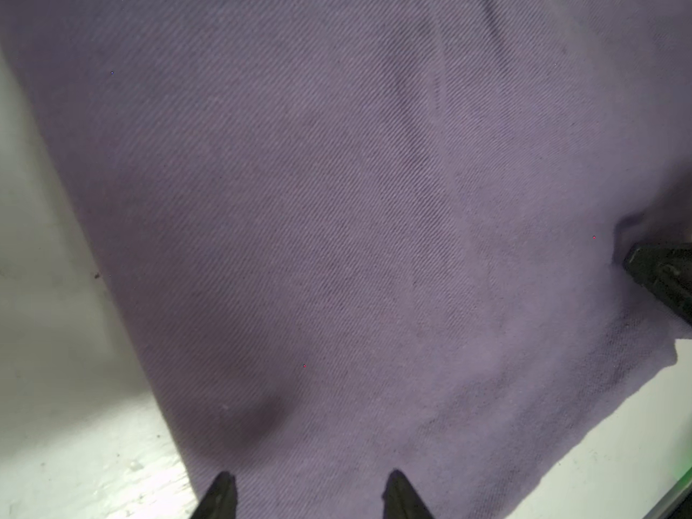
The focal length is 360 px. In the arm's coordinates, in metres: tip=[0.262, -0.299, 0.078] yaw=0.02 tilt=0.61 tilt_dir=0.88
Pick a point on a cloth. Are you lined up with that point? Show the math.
Cloth: at (370, 161)
Where the gripper would land if lowered vertically: (247, 409)
Error right in the picture ≈ 0.031 m
Error up in the picture ≈ 0.086 m
Picture right, in the arm's axes = (cos(yaw), sin(yaw)) = (cos(0.02), sin(0.02)) = (1.000, 0.020)
Picture up, in the arm's axes = (-sin(yaw), cos(yaw)) = (-0.020, 1.000)
Move = error right × picture right + error up × picture up = 0.031 × (1.000, 0.020) + 0.086 × (-0.020, 1.000) = (0.029, 0.087) m
New position = tip + move = (0.262, -0.299) + (0.029, 0.087) = (0.291, -0.212) m
Distance to move = √(0.029² + 0.087²) = 0.092 m
Lined up (within 0.02 m)? 0.092 ≥ 0.02, so no
